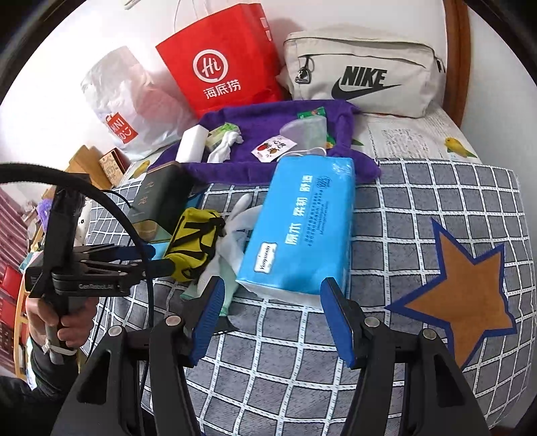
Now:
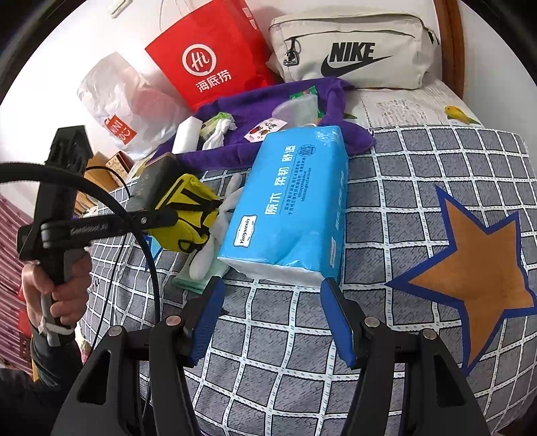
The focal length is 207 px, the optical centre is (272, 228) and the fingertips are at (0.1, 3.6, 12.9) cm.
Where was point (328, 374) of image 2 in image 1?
[335, 385]
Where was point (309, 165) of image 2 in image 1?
[326, 198]
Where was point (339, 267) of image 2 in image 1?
[345, 291]
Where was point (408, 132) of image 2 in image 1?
[411, 165]
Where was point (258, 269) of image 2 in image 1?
[274, 292]
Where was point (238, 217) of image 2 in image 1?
[256, 242]
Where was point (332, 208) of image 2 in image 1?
[344, 240]
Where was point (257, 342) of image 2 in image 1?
[267, 356]
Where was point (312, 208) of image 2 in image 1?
[330, 241]
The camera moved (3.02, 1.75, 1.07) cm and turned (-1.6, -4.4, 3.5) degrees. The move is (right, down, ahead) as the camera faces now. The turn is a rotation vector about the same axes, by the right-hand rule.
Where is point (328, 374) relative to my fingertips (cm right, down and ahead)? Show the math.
In image 1: (335, 385)
Lens distortion: too large to triangulate
Estimated depth ≈ 12.2 cm
Right of the camera ≈ 4.2 cm
Down from the camera ≈ 10.9 cm
Offset = (right, down, depth) - fingertips = (4.2, 10.9, 12.2) - (0.1, 3.6, 12.9) = (4.1, 7.3, -0.7) cm
Between the fingers? no
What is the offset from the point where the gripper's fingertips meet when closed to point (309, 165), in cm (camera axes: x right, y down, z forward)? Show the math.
In image 1: (326, 198)
Lens distortion: small
Without the rotation = (326, 198) rotated by (1.6, 4.4, -3.5) degrees = (341, 187)
Parallax in x = 341 - 309 = 32 px
Pixels from centre = 341 - 272 = 69 px
Depth = (focal length · move right - pixels from centre · move ahead) / parallax = (207 · 3.02 - 69 · 1.07) / 32 = (625.14 - 73.83) / 32 = 551.31 / 32 = 17.2 cm
Right of the camera ≈ 3.2 cm
Down from the camera ≈ -5.5 cm
Offset = (right, down, depth) - fingertips = (3.2, -5.5, 17.2) - (0.1, 3.6, 12.9) = (3.1, -9.1, 4.3) cm
Between the fingers? no
